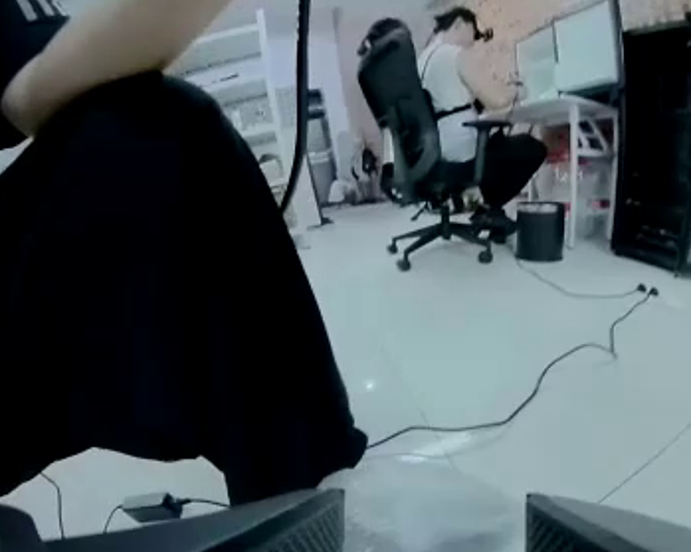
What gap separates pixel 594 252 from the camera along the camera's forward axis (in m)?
1.152

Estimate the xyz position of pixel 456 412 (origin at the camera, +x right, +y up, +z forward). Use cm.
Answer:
(19.8, -25.0, 48.4)

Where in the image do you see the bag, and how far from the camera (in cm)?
(416, 551), 26.1 cm

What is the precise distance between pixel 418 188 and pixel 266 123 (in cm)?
176.1

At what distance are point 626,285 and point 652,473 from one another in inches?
32.58

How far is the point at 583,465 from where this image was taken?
28.3 centimetres

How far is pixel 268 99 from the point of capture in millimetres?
2482

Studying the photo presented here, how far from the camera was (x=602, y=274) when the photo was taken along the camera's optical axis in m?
0.902

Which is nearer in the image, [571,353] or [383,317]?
[571,353]

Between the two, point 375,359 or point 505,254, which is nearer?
point 375,359

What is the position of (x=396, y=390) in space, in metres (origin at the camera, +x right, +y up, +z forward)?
(0.103, -0.244, 0.602)

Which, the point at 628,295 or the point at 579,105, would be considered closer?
the point at 628,295

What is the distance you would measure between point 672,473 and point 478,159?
1343 mm

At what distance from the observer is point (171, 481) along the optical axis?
20.90 inches

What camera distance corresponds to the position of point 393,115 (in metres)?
1.301

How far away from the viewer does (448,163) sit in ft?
4.216

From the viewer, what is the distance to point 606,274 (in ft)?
2.956

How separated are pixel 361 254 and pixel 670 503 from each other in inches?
75.78
